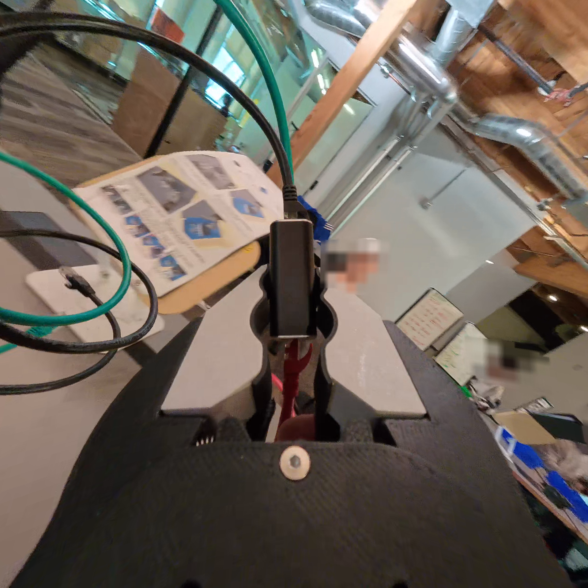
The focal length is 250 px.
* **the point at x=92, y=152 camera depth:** 235 centimeters
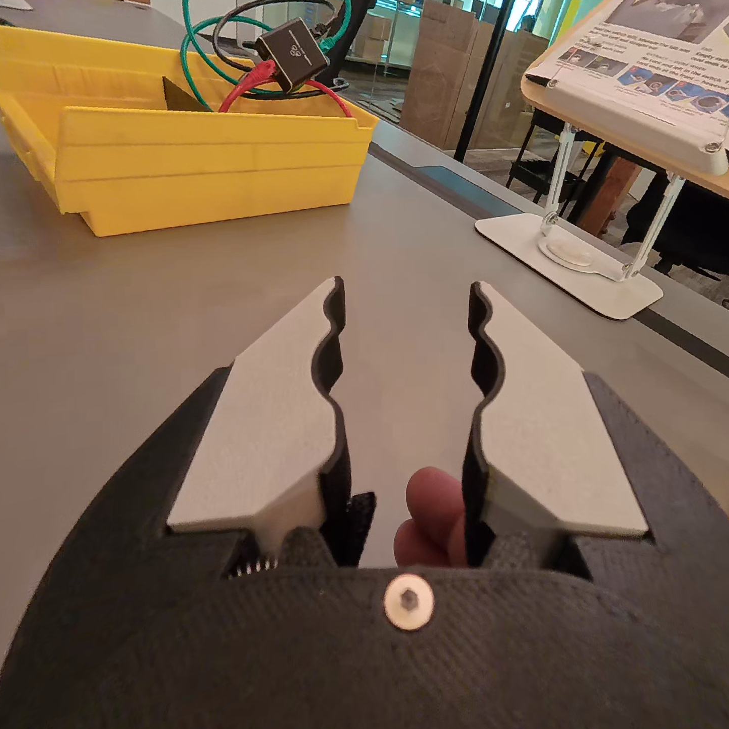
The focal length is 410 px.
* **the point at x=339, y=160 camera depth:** 43 centimeters
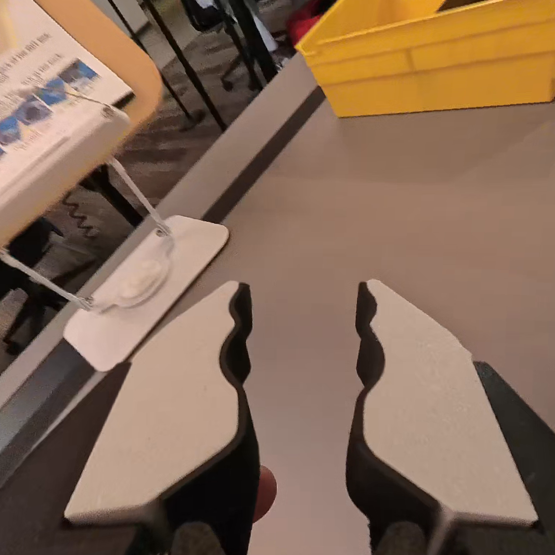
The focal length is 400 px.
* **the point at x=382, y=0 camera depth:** 59 centimeters
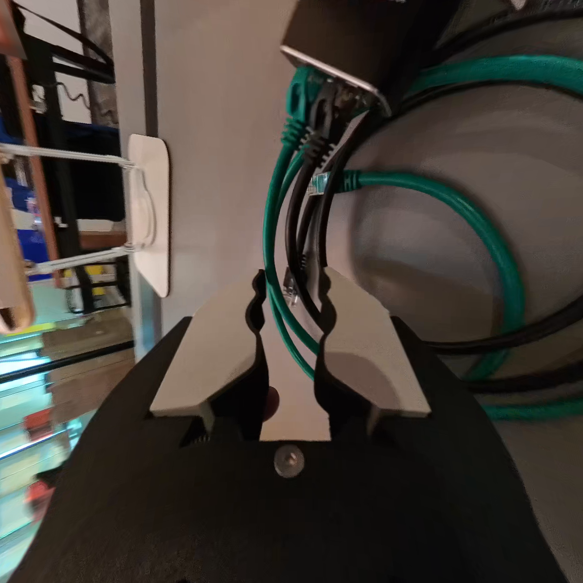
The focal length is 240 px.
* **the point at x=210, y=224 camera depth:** 27 centimeters
